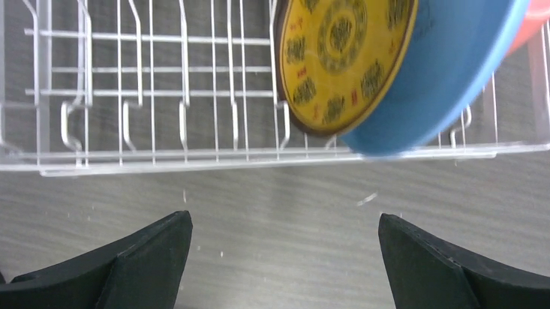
Would the light-blue plate located at (x=465, y=30) get closer to the centre if the camera's view shifted right? yes
Which image half, right or left, should the arm drop a lid in so it shares a side with the part of the light-blue plate located at (x=465, y=30)? right
